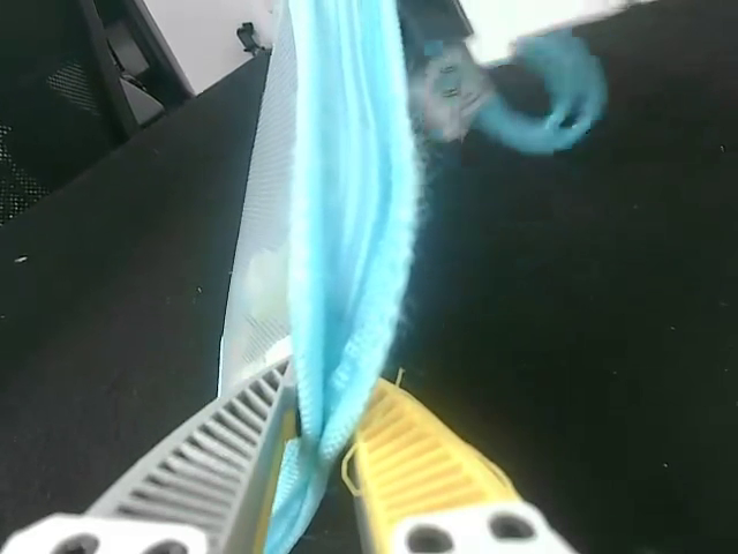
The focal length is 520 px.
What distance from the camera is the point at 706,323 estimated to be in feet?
0.82

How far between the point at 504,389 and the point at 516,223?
116 millimetres

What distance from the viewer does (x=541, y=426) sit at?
0.26 m

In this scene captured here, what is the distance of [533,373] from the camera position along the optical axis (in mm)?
273

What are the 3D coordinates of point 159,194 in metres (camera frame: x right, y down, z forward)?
(-0.197, -0.075, 0.493)

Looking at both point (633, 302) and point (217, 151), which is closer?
point (633, 302)

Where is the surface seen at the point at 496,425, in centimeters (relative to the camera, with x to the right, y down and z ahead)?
(6.5, 7.6, 26.4)

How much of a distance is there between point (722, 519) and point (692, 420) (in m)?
0.04

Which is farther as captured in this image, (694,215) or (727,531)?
(694,215)

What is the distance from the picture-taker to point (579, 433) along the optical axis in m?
0.25

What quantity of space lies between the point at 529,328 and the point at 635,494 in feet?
0.31

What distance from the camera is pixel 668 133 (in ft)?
1.08

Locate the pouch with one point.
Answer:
(346, 230)

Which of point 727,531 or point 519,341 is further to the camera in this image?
point 519,341

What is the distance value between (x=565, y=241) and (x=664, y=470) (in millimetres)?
137

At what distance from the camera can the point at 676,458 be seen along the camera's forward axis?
22.3 centimetres

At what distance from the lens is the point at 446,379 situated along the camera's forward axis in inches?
11.48

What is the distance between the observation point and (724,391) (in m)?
0.23
